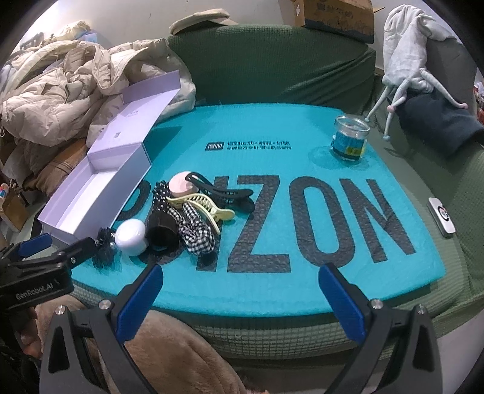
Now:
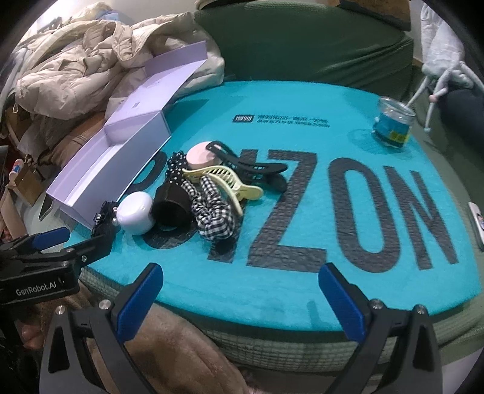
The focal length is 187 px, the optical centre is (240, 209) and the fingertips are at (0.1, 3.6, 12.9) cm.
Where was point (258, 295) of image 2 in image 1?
[239, 294]
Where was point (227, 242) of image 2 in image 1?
[210, 255]
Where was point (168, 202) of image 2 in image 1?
[160, 227]
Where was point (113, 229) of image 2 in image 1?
[111, 252]
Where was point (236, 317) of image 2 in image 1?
[224, 312]
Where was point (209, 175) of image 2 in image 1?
[190, 202]
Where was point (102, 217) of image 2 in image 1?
[100, 242]
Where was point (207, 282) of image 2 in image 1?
[197, 288]
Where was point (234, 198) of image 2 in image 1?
[212, 220]
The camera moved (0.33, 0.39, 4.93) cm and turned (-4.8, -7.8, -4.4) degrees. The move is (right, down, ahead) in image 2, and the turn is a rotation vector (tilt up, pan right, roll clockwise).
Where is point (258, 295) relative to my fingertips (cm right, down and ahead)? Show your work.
Match in image 1: (239, 294)
Lens distortion: small
Without the rotation = (239, 294) rotated by (4.8, 7.8, 4.4) degrees = (258, 277)
Disparity in y = 277 - 295 = -18 px
Pixels from centre = 277 - 209 = 68 px
Depth = (focal length · move down - pixels from centre · move ahead) / disparity = (187 · 0.39 - 68 · 4.93) / (-18) = (72.93 - 335.24) / (-18) = -262.31 / (-18) = 14.6 cm
Right of the camera ≈ 1.6 cm
Down from the camera ≈ 7.3 cm
Offset = (right, down, depth) - fingertips = (1.6, 7.3, 14.6) - (0.1, 3.6, 12.9) = (1.5, 3.7, 1.7) cm
Between the fingers? no
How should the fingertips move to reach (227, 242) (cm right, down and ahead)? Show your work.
Match in image 1: (210, 255)
Lens distortion: small
Without the rotation = (210, 255) rotated by (4.8, 7.8, 4.4) degrees = (233, 237)
Disparity in x = 233 - 227 = 6 px, too small to triangulate
Depth ≈ 18.2 cm
Right of the camera = (x - centre x) · depth / focal length = (227 - 240) · 18.2 / 187 = -1.3 cm
Down from the camera = (y - centre y) · depth / focal length = (242 - 209) · 18.2 / 187 = 3.2 cm
Offset = (right, down, depth) - fingertips = (-1.3, 3.2, 18.2) - (0.1, 3.6, 12.9) = (-1.4, -0.4, 5.3) cm
Between the fingers? no
